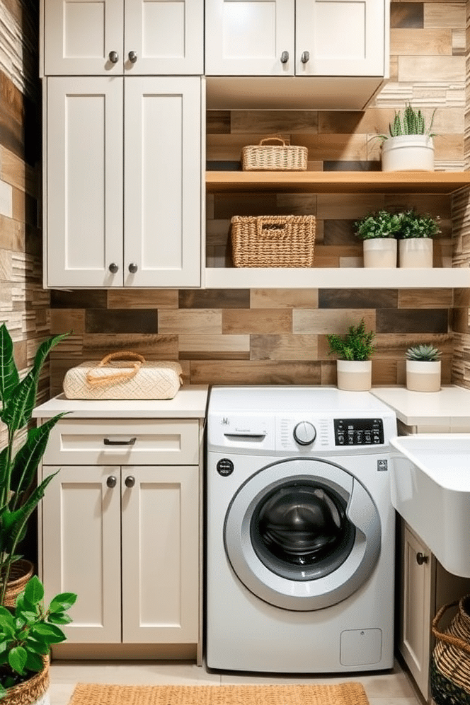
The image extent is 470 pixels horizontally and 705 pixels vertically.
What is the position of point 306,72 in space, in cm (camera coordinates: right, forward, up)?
(26, 299, 102)

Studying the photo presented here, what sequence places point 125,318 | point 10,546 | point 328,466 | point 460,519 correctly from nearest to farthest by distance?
point 460,519 → point 10,546 → point 328,466 → point 125,318

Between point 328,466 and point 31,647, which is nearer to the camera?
point 31,647

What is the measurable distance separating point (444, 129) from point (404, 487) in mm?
1746

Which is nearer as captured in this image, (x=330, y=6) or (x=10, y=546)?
(x=10, y=546)

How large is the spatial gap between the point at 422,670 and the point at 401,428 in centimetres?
79

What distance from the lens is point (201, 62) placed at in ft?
9.77

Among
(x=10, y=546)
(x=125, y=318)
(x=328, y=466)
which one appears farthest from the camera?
(x=125, y=318)

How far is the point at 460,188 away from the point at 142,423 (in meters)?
1.66

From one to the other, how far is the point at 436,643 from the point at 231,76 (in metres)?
2.08

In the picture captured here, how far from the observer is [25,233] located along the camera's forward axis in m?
3.09

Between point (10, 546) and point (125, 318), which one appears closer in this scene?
point (10, 546)

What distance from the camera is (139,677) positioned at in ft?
8.86

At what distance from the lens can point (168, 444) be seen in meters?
2.74

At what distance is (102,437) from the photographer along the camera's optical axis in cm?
274

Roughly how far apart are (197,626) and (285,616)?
1.04 ft

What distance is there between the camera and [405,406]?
278 cm

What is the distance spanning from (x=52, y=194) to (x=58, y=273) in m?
0.29

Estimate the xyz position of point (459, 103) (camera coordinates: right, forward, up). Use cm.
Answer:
(93, 338, 103)

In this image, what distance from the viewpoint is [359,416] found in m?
2.69

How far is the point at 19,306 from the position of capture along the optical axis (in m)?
2.98

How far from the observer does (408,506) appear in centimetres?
227

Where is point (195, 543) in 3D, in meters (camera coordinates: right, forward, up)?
(-0.14, 2.74, -0.66)
